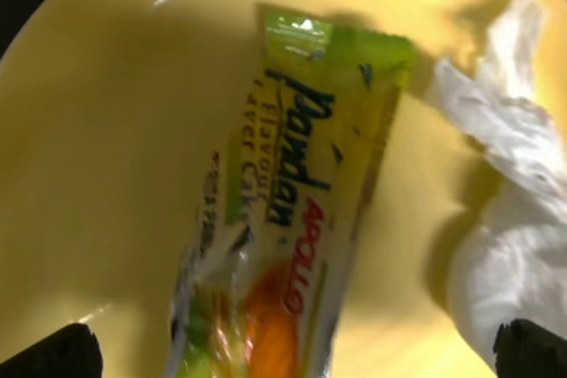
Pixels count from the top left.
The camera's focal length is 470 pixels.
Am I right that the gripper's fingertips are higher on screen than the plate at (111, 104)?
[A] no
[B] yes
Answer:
[A]
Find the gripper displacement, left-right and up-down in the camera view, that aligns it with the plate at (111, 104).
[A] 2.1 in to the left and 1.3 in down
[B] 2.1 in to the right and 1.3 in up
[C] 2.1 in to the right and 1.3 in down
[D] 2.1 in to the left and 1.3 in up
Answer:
[D]
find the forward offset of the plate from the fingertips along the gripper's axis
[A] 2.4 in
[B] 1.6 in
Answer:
[A]
